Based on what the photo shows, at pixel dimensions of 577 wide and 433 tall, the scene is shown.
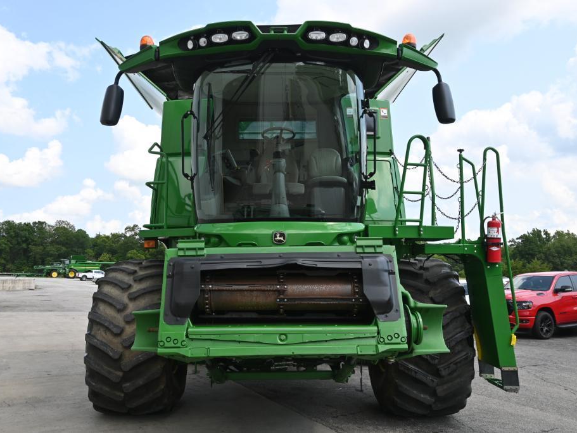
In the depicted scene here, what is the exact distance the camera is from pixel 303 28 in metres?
4.47

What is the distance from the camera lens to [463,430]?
15.8 feet

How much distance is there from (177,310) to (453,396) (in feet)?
8.58

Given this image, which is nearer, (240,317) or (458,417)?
(240,317)

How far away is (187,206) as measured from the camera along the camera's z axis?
6.44 metres

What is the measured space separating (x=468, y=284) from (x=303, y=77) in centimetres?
250

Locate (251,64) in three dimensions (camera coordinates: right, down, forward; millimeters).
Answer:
(-318, -1308, 4764)

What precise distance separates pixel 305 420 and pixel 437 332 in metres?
1.67

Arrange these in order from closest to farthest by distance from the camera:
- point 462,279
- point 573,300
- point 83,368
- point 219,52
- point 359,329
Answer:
point 359,329 → point 219,52 → point 83,368 → point 573,300 → point 462,279

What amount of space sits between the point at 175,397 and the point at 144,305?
0.99 m

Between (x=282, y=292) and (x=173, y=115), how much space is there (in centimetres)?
381

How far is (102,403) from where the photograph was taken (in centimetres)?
476

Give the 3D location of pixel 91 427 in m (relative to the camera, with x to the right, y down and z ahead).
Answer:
(-1.72, 1.84, 4.78)

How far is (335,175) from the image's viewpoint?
4.80 m

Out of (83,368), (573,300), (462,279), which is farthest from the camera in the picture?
(462,279)

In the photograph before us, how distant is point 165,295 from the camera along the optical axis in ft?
12.6

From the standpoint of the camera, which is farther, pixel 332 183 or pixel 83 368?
pixel 83 368

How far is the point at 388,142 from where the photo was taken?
274 inches

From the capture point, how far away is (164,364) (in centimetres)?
465

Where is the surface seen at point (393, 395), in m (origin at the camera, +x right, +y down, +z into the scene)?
(0.92, 1.56, 4.84)

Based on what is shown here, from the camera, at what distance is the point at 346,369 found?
4.34 meters

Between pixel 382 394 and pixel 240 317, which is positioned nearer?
pixel 240 317

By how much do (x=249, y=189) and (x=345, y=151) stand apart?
35.5 inches
